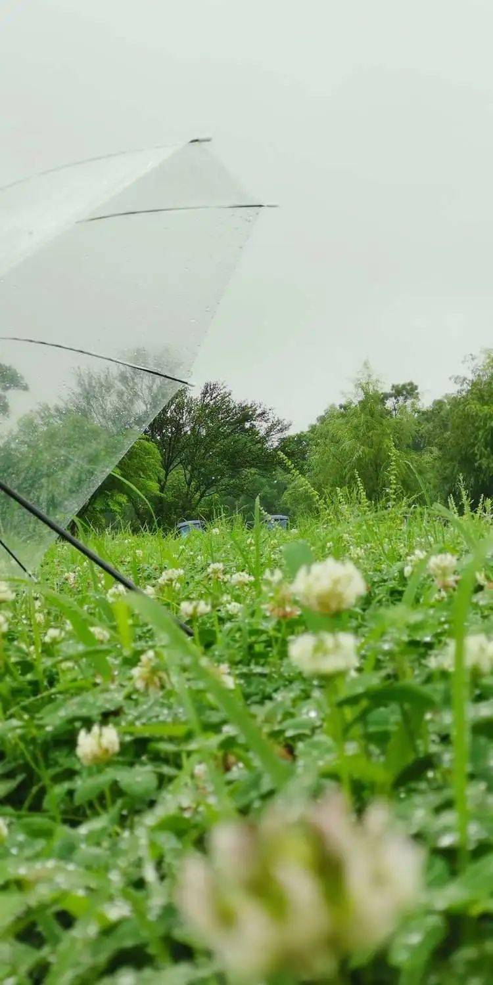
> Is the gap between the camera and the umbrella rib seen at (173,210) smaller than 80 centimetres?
no
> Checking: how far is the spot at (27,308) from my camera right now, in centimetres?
Its depth is about 161.2 centimetres.
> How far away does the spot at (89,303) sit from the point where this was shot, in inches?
Depth: 65.3 inches.
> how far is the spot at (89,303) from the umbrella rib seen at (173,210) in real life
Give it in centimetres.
20.7 centimetres or so.
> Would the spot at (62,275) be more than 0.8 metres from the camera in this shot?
yes
